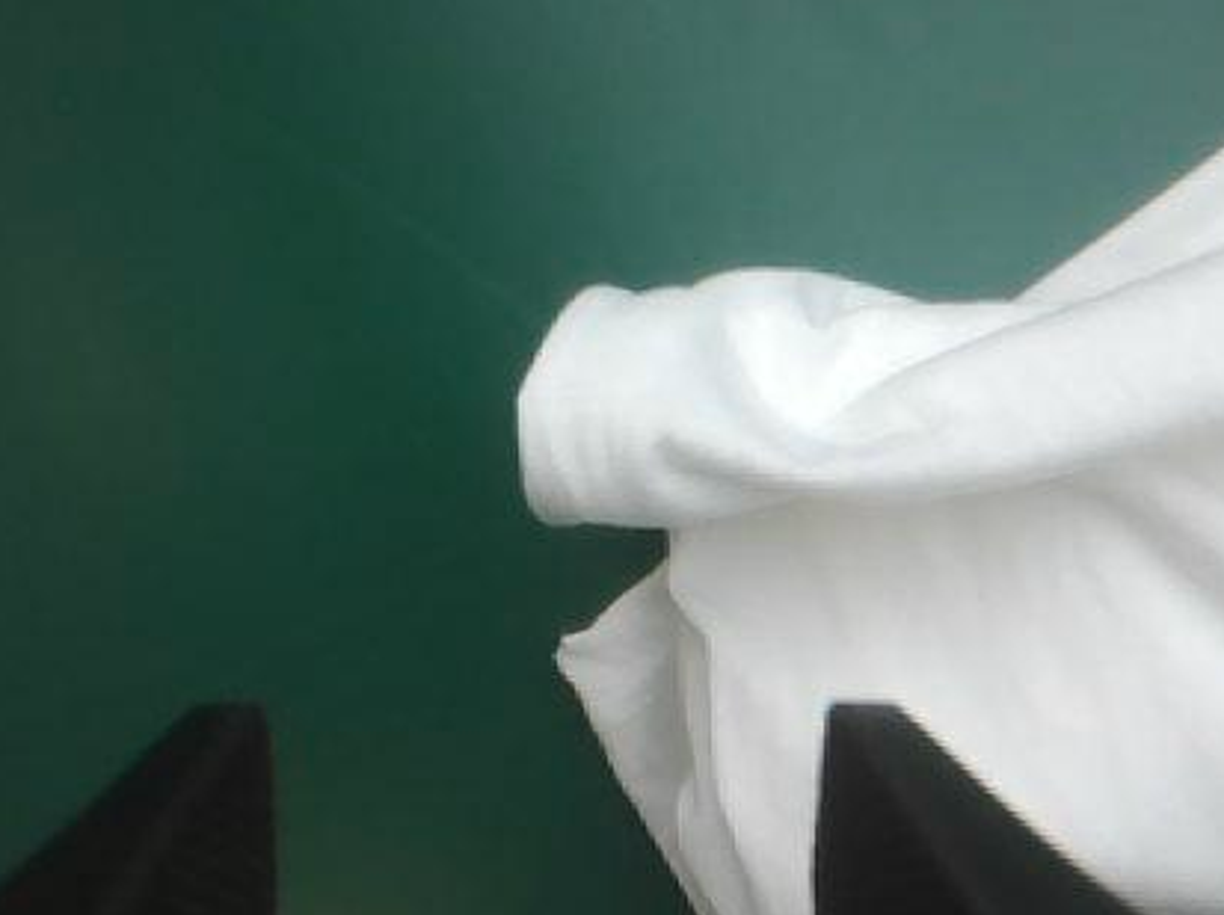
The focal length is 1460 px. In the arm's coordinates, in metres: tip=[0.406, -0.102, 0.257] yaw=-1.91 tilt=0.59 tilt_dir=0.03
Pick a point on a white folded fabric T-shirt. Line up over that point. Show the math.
White folded fabric T-shirt: pixel (1086, 552)
Where the gripper would land: (743, 745)
Error right in the picture ~ 0.062 m
Error up in the picture ~ 0.032 m
Picture right, in the arm's axes = (cos(yaw), sin(yaw)) = (cos(-1.91), sin(-1.91)) = (-0.333, -0.943)
Picture up, in the arm's axes = (-sin(yaw), cos(yaw)) = (0.943, -0.333)
Move = error right * picture right + error up * picture up = 0.062 * (-0.333, -0.943) + 0.032 * (0.943, -0.333) = (0.010, -0.069) m
Target = tip + move = (0.406, -0.102) + (0.010, -0.069) = (0.416, -0.171) m
Distance to move = sqrt(0.010**2 + (-0.069)**2) = 0.070 m
Lined up to begin with (within 0.02 m)? 0.070 >= 0.02, so no
